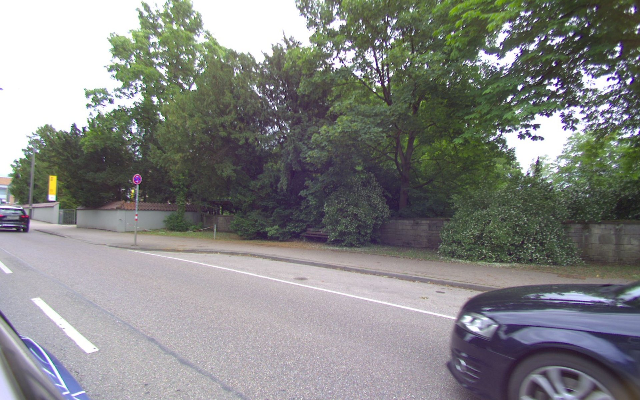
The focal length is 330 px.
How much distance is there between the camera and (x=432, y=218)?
577 inches

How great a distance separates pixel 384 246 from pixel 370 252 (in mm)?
2315

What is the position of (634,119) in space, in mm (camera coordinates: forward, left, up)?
(12780, -12268, 2961)

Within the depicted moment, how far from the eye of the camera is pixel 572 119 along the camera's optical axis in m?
10.7

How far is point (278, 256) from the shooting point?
38.0 ft

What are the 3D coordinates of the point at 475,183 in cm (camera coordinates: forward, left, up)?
(1579, -763, 69)

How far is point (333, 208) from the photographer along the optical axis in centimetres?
1412

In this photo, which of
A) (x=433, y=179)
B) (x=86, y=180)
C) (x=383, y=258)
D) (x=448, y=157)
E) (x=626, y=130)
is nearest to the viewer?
(x=383, y=258)

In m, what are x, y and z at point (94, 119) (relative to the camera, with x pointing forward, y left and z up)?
(21.25, 14.10, 4.95)

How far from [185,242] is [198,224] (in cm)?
943

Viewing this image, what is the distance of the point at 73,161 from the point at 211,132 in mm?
13526

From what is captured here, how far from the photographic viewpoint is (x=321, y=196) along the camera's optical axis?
14.0m

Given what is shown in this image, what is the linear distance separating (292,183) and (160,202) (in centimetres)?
1329

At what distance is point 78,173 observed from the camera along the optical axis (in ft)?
73.8

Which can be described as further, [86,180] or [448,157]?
[86,180]

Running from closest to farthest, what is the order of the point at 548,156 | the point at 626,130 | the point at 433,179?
1. the point at 626,130
2. the point at 433,179
3. the point at 548,156

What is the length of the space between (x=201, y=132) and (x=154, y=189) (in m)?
13.9

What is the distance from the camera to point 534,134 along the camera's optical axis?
994cm

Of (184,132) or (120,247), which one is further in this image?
(184,132)

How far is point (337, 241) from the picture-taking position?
1567 cm

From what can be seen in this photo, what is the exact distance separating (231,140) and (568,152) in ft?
168

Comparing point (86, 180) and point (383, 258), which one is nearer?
point (383, 258)

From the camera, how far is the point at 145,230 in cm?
2312
